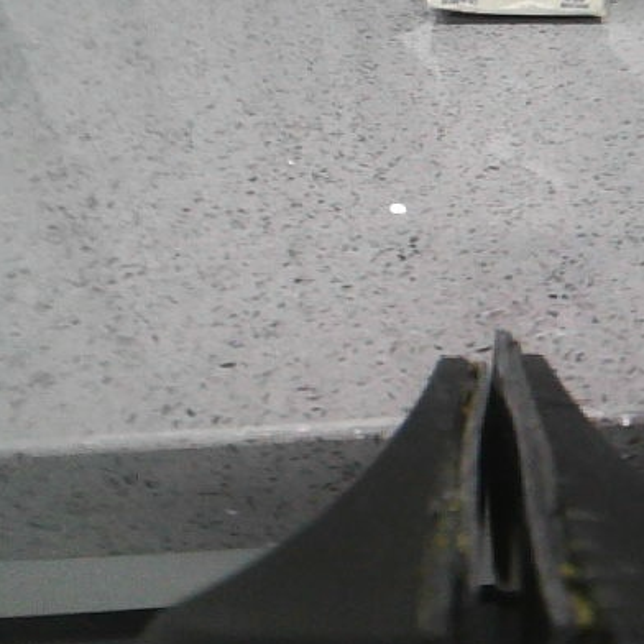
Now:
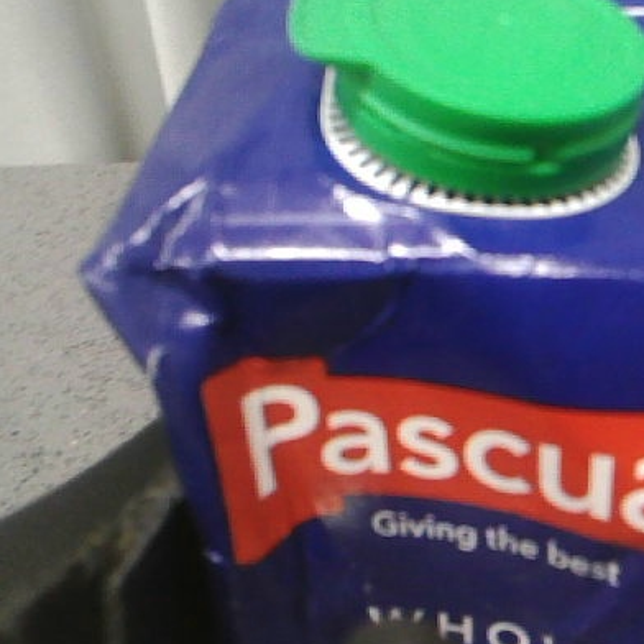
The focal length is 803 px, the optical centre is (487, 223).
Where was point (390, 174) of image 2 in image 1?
out of view
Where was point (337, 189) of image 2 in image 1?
out of view
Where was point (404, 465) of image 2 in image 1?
out of view
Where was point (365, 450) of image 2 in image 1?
out of view
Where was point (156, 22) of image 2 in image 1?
out of view
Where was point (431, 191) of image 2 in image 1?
out of view
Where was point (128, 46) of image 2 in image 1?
out of view
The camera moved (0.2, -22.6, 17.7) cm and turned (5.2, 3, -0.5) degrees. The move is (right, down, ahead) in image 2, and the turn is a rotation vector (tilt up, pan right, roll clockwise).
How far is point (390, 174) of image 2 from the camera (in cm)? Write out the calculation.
In image 1: out of view, so can't triangulate
Depth by eye ≈ 6.3 cm
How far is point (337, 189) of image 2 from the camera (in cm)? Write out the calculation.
In image 1: out of view, so can't triangulate
Depth by eye ≈ 6.2 cm
